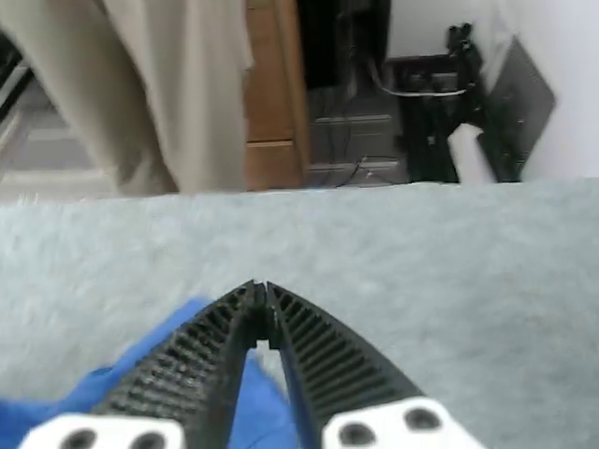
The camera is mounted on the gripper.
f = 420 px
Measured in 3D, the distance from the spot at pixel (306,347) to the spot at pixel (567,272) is 11.4 inches.
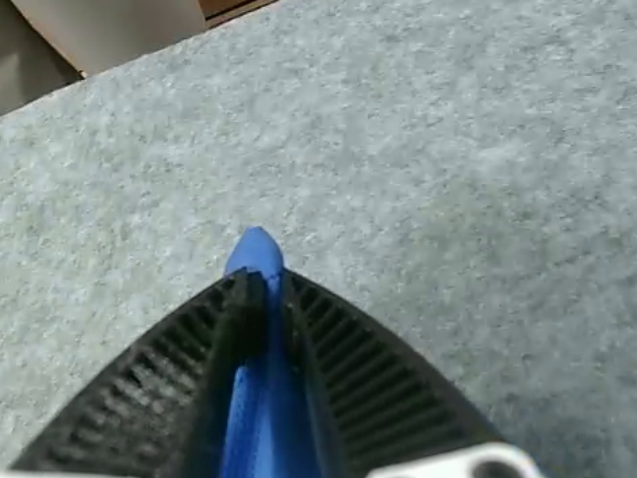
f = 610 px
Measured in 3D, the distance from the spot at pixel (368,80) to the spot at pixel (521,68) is 2.4 inches.
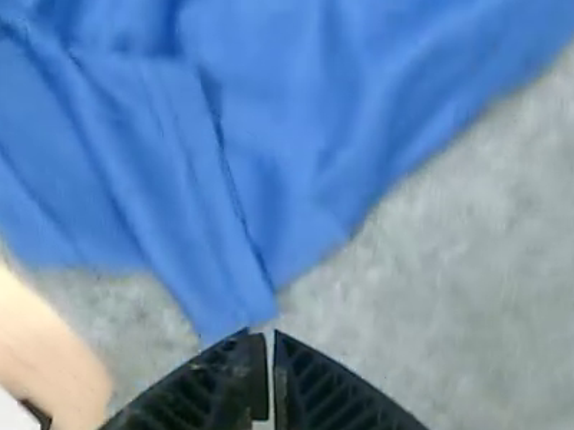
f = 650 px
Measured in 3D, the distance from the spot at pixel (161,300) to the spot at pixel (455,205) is 4.9 inches.
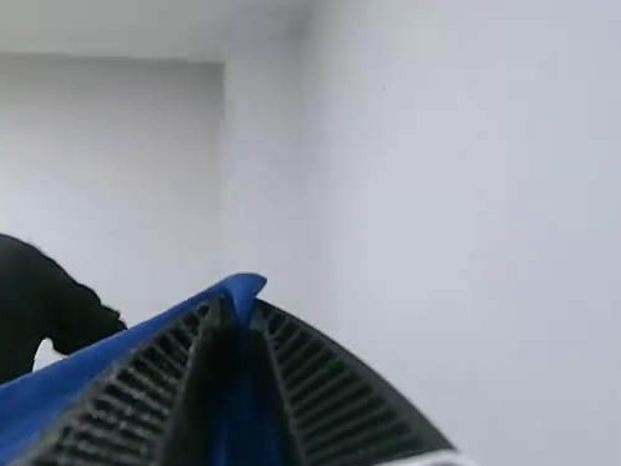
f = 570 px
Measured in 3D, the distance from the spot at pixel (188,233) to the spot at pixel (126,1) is 18.1 inches.
